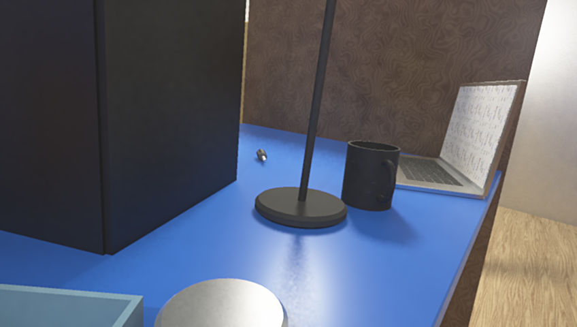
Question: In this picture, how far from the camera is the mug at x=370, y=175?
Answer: 0.520 metres

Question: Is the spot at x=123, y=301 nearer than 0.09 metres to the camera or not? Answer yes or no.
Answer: no

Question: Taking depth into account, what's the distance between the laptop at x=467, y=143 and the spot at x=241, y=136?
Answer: 0.665 metres

